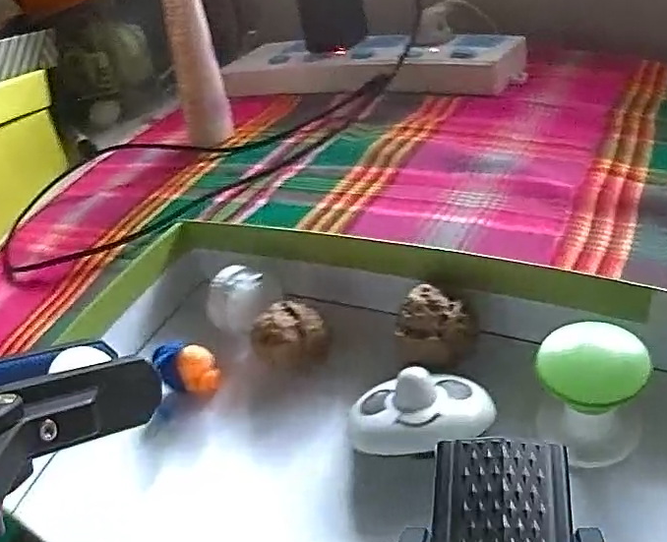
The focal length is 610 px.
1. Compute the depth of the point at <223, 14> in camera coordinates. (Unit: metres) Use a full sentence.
From where the picture was taken, the point at <223, 14> is about 0.634 metres away.
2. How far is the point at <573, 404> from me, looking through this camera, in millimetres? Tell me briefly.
The point at <573, 404> sits 150 millimetres from the camera.
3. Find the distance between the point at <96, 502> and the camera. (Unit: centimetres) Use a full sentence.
The camera sees the point at <96, 502> at a depth of 20.0 centimetres.
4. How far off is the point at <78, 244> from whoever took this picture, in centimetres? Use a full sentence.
In camera coordinates, the point at <78, 244> has a depth of 37.1 centimetres.
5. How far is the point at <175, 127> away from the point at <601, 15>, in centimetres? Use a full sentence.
The vector from the point at <175, 127> to the point at <601, 15> has a length of 37.8 centimetres.
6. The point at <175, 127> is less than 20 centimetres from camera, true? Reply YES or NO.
NO
